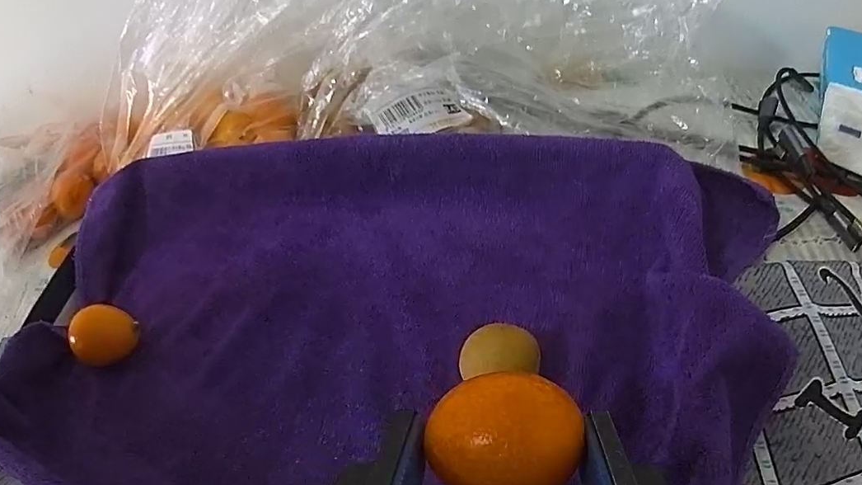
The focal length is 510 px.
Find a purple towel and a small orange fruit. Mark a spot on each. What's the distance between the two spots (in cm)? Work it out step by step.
Purple towel: pixel (306, 289), depth ≈ 22.1 cm
Small orange fruit: pixel (503, 439), depth ≈ 10.1 cm
Offset in the image plane ≈ 9.5 cm
Depth offset = 22.1 - 10.1 = 12.0 cm
Distance = √(offset in the image plane² + depth offset²) = √(9.5² + 12.0²) = 15.3 cm
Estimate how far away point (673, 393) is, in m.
0.15
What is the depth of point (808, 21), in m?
0.32
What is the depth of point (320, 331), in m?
0.20
